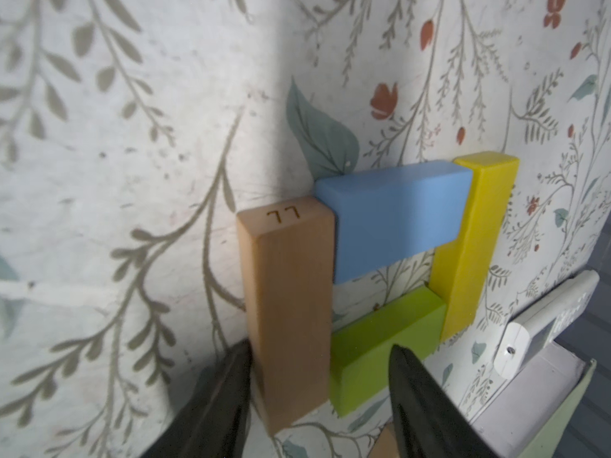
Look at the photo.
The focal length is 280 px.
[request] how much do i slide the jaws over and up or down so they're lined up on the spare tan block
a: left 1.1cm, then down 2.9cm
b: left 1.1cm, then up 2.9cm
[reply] b
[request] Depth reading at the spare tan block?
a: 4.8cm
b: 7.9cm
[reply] b
